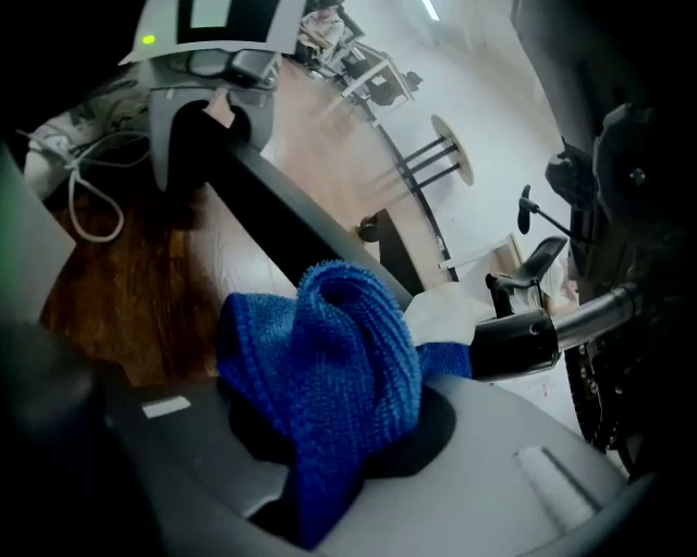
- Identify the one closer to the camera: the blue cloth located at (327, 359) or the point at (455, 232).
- the blue cloth located at (327, 359)
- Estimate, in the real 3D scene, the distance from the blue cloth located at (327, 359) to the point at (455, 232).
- 2.661 meters
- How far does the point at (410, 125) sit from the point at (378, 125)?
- 0.532 meters
